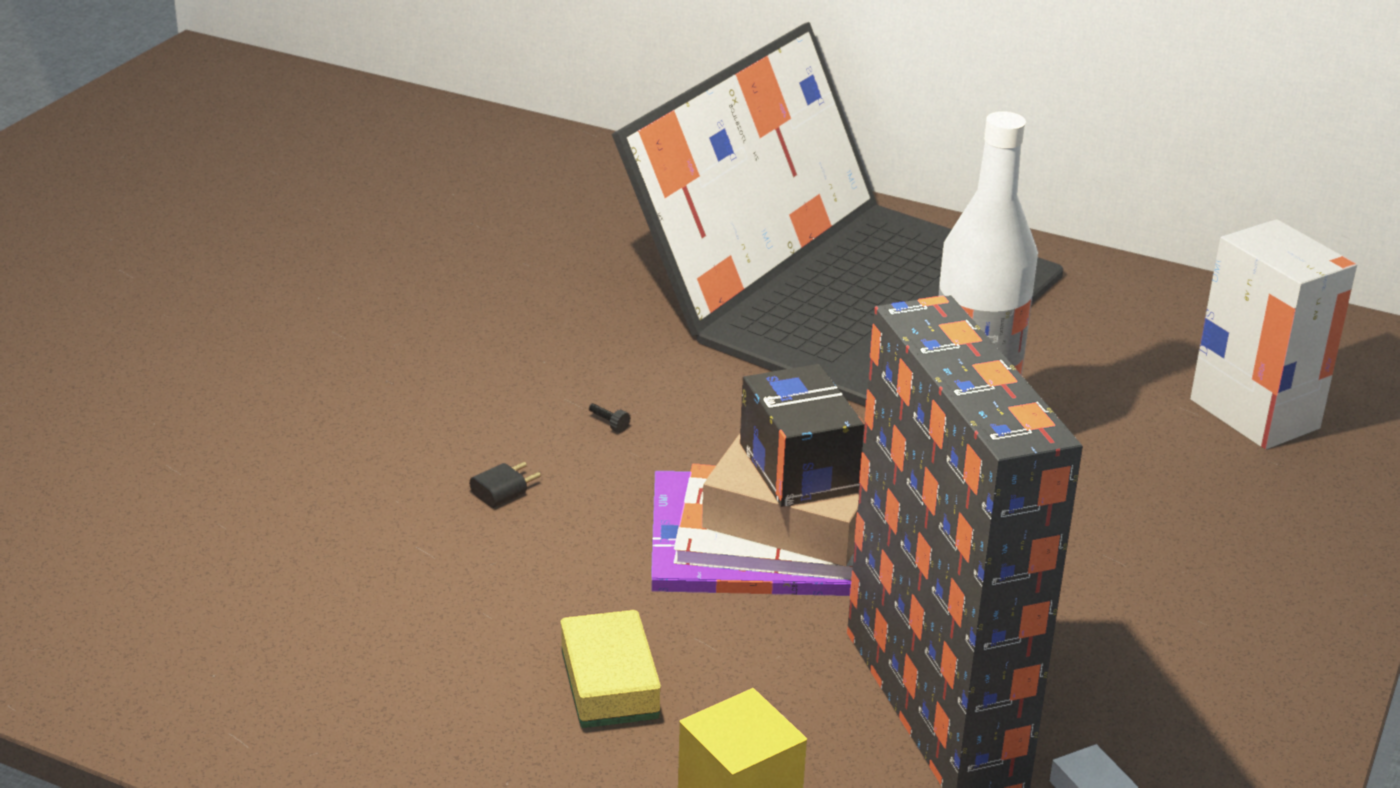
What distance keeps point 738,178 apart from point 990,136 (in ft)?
1.290

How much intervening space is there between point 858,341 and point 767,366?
91 millimetres

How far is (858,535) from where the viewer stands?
58.74 inches

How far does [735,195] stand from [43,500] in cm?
68.8

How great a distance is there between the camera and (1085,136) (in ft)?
6.661

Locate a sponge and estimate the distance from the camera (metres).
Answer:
(610,669), 1.458 metres

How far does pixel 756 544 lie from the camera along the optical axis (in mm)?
1595

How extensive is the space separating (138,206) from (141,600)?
2.142 ft

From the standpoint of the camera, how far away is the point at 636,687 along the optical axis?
1.443 m

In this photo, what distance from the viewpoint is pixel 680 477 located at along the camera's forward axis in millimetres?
1693

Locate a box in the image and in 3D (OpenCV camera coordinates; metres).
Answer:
(1272, 332), at (0.480, -0.052, 1.728)

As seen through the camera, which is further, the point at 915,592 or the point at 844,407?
the point at 844,407

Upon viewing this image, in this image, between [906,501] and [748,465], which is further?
[748,465]

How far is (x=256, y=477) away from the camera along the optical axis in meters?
1.698

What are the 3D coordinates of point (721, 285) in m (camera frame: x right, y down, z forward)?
(0.020, -0.101, 1.919)

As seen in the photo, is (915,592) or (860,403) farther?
(860,403)

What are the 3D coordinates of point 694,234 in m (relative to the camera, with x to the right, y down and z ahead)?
(-0.005, -0.147, 1.899)

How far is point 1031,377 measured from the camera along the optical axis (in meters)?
1.863

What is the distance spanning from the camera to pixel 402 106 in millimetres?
2310
